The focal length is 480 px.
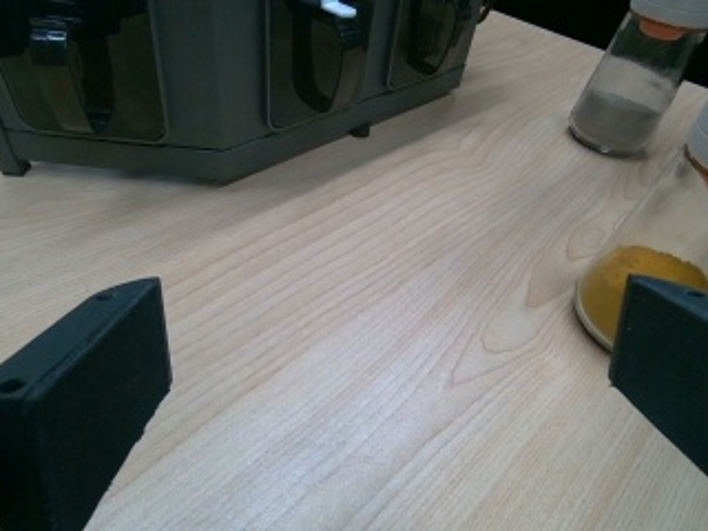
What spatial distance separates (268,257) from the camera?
25.6 centimetres

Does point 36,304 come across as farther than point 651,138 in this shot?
No

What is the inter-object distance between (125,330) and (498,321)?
198mm

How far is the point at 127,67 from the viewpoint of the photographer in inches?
9.71

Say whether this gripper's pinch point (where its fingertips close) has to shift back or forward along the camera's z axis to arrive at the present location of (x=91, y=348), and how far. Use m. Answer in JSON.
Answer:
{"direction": "back", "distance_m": 0.047}

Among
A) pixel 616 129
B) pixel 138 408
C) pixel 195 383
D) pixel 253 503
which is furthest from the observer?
pixel 616 129

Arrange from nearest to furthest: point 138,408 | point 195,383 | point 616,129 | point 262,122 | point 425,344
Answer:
point 138,408 → point 195,383 → point 425,344 → point 262,122 → point 616,129

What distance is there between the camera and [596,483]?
18.5 cm

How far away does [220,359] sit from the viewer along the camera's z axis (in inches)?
8.09

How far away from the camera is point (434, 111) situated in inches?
16.10

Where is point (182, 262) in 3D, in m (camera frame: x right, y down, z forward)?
(-0.089, -0.002, 0.247)

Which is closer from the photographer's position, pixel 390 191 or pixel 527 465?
pixel 527 465

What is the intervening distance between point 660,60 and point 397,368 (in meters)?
0.292

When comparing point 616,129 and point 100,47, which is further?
point 616,129

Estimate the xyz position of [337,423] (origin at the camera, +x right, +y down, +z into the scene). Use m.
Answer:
(-0.007, 0.063, 0.190)

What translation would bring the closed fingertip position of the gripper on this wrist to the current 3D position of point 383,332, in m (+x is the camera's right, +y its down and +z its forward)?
(0.008, 0.024, 0.113)

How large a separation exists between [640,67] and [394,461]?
1.053 feet

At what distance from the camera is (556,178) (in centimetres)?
35.1

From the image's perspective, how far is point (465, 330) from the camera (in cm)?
23.3

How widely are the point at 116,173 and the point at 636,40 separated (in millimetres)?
358

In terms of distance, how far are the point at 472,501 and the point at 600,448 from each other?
62 mm

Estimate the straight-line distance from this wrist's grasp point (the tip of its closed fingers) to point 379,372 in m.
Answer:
0.104

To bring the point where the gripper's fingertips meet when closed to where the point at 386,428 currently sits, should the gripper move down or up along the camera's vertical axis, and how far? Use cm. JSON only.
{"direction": "down", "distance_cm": 5.7}

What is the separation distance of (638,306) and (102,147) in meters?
0.291

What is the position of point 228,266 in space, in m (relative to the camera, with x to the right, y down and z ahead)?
(-0.065, 0.001, 0.247)

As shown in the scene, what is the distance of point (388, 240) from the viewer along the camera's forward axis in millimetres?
277

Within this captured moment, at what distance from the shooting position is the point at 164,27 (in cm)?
23.3
